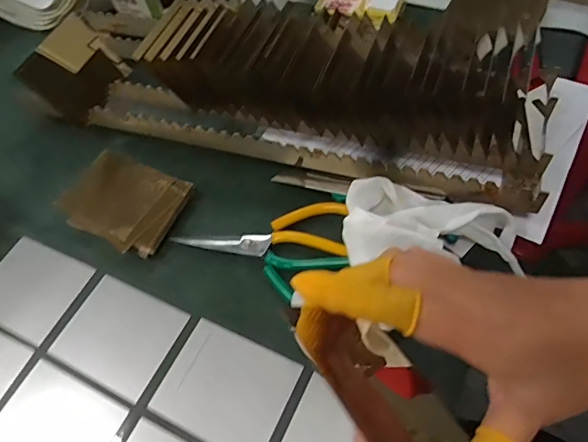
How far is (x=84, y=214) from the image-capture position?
1.475 ft

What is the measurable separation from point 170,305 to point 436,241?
0.767 ft

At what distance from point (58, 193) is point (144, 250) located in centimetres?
13.4

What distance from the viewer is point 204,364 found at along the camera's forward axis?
1.193ft

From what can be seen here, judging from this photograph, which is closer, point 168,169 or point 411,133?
point 411,133

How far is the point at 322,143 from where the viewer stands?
470 mm

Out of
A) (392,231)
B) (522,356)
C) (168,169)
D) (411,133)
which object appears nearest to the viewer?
(522,356)

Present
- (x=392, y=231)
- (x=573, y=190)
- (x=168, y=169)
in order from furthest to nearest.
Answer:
(x=573, y=190) > (x=168, y=169) > (x=392, y=231)

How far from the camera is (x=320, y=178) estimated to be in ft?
1.442

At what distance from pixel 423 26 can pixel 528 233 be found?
0.312 m

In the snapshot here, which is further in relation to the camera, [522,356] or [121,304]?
[121,304]

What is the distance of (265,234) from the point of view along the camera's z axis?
0.417 m

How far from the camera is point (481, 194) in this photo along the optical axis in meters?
0.381

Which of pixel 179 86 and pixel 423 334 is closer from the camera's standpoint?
pixel 423 334

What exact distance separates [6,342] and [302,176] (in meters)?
0.306

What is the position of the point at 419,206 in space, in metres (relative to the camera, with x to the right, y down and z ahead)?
(0.108, -0.013, 0.382)

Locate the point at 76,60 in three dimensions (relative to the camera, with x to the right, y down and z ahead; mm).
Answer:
(-241, -177, 501)

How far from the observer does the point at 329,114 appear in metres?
0.405

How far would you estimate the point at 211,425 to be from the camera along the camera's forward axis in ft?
1.113

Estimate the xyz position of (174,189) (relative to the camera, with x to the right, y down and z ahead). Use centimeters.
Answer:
(-11.9, -3.1, 44.5)

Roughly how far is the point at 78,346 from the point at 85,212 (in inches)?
5.33

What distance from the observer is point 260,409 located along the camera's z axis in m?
0.341

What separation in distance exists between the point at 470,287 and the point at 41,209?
432 millimetres
